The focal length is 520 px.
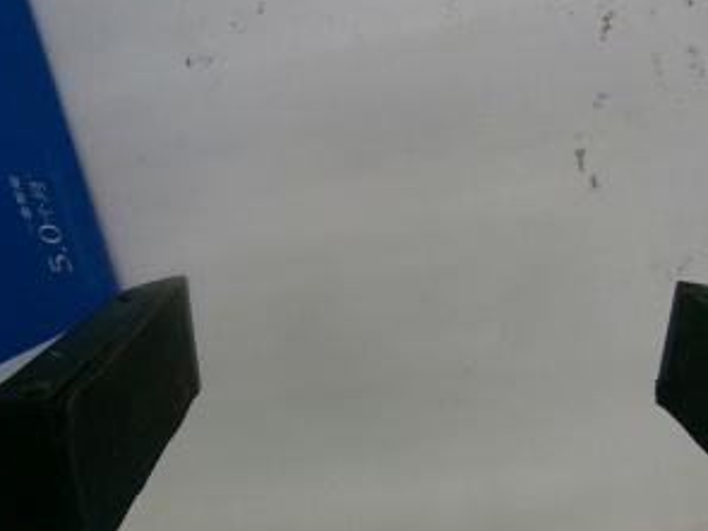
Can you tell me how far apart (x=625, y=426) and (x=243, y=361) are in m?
0.154

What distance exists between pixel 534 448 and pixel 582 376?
3.6cm

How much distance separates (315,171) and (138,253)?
7.8 centimetres

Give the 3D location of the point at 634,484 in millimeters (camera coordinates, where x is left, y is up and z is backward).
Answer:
(-114, -89, -206)

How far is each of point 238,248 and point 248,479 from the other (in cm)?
9.9

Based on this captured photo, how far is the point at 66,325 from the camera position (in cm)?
17.4

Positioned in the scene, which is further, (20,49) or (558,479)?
(558,479)

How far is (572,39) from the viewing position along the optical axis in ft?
0.575

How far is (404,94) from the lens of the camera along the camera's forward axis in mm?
185

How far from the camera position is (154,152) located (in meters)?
0.198

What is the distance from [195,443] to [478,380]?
12.1cm

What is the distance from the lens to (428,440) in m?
0.211

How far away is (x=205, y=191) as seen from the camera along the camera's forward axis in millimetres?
199

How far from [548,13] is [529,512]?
0.634ft

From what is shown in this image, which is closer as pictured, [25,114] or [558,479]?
[25,114]

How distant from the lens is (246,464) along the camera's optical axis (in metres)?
0.222

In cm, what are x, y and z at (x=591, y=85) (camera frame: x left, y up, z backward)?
(-8.3, 6.3, -17.8)

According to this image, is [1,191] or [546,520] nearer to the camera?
[1,191]

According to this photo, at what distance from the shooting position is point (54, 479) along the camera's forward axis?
0.061 m

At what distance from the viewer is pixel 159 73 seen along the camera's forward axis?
0.192m

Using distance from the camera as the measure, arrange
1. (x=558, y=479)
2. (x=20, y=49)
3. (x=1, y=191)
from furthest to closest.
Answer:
(x=558, y=479) → (x=20, y=49) → (x=1, y=191)

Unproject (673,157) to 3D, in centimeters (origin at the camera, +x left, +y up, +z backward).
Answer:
(-11.3, 3.8, -18.0)

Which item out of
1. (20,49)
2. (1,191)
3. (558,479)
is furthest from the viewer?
(558,479)
